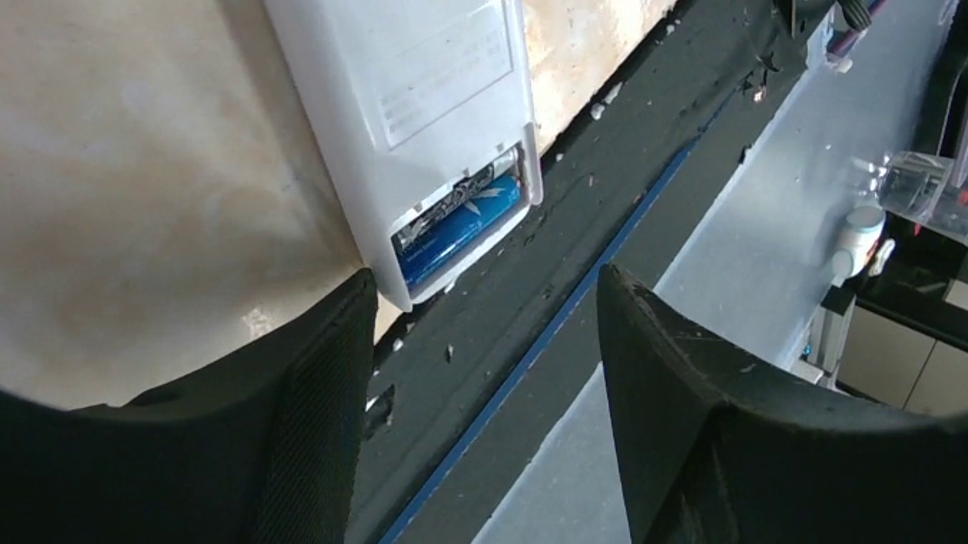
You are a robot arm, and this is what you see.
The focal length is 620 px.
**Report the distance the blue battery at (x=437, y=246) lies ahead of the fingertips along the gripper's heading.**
0.3in

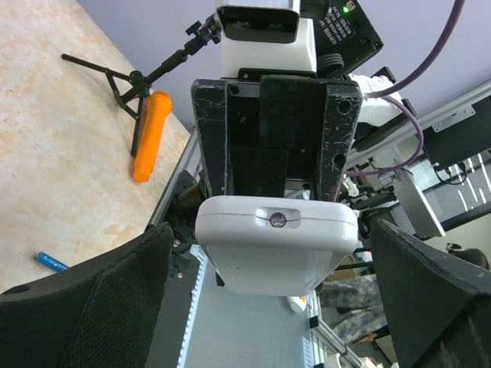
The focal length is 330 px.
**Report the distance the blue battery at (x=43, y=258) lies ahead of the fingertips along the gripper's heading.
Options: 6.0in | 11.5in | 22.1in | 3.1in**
3.1in

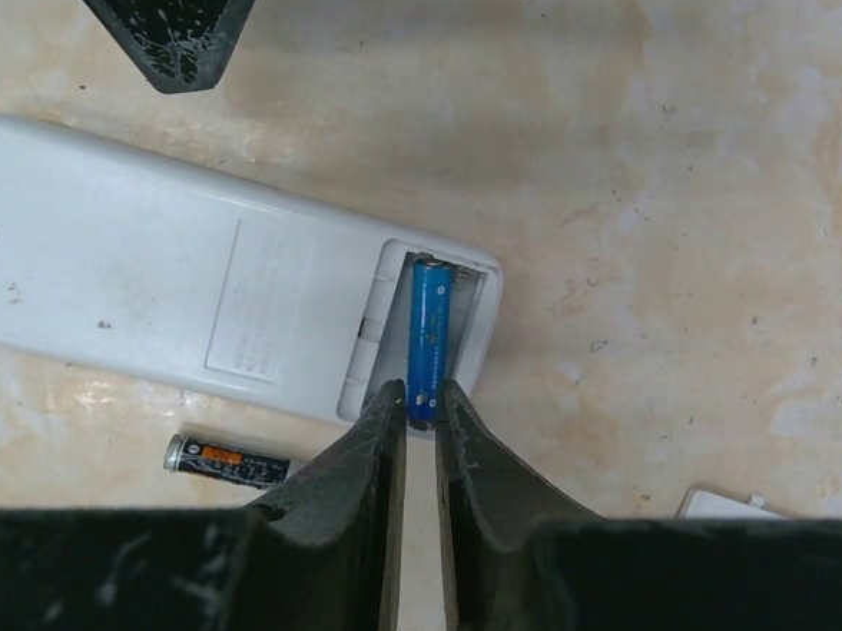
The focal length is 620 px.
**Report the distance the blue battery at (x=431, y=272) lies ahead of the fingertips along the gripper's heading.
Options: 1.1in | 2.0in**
1.1in

